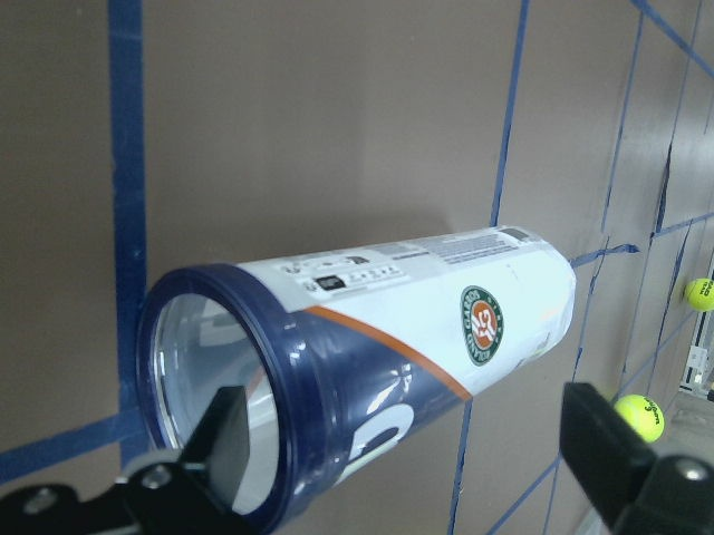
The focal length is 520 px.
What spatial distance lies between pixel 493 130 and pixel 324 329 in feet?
0.745

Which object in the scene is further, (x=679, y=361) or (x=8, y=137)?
(x=679, y=361)

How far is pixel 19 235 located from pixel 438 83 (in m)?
0.203

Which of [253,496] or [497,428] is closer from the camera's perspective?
[253,496]

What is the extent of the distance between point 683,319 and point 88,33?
1210mm

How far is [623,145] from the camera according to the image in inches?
20.82

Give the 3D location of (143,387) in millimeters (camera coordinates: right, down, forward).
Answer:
(-71, 39, 169)

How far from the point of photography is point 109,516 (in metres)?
0.088

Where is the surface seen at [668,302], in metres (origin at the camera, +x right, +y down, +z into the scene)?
(0.545, 0.059, 0.912)

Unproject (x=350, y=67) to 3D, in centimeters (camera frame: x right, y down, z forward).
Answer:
(-0.4, -8.4, 21.6)

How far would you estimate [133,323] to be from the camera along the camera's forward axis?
166mm

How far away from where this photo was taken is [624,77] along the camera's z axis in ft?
1.608

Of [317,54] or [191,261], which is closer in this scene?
[191,261]

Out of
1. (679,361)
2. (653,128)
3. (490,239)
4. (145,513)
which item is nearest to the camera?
(145,513)

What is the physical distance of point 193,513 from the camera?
3.41 inches

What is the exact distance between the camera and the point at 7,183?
0.132m

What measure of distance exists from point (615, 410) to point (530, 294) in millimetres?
105

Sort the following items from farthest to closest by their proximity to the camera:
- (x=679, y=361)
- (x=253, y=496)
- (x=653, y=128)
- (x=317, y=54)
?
(x=679, y=361) > (x=653, y=128) > (x=317, y=54) > (x=253, y=496)

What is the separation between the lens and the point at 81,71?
0.140 metres

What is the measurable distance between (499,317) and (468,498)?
10.37 inches

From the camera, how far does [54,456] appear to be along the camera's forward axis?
15.4 centimetres

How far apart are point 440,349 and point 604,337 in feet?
1.740

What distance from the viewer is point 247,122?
18.3 centimetres
